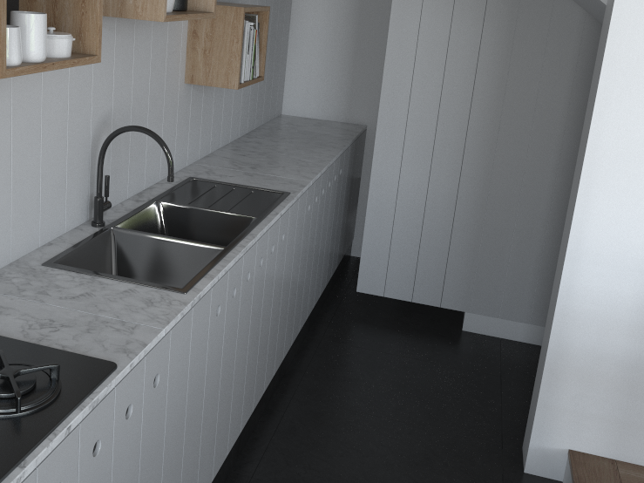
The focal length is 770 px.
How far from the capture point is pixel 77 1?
1.93 meters

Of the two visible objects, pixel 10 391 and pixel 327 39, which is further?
pixel 327 39

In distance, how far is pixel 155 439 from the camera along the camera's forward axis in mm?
1982

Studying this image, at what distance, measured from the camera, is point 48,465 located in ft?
4.66

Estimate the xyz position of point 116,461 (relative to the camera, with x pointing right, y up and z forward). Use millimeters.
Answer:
(-461, -494, 1747)

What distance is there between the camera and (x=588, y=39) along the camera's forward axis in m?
3.72

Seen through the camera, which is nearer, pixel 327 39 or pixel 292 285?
pixel 292 285

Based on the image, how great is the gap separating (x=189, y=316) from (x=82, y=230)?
25.9 inches

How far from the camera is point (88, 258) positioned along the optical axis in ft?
7.87

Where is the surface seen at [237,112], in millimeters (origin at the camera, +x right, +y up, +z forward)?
(-453, 693, 4069)

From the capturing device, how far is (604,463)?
2.99 m

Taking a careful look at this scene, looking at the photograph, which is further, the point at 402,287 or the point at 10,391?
the point at 402,287

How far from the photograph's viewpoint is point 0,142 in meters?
2.01

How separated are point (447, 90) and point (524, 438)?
5.52ft

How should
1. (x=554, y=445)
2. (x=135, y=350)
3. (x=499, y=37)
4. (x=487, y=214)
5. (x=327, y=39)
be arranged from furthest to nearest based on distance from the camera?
1. (x=327, y=39)
2. (x=487, y=214)
3. (x=499, y=37)
4. (x=554, y=445)
5. (x=135, y=350)

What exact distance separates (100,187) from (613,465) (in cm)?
210

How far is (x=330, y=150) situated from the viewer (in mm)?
4100

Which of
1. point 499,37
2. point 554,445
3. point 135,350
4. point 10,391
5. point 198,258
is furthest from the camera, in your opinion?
point 499,37

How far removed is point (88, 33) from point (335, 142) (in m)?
2.46

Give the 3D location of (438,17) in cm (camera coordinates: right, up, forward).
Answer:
(58, 112, 382)

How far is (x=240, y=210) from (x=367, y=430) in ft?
3.49

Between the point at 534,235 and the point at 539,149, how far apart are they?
45 centimetres

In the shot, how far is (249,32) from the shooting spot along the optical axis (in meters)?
3.29
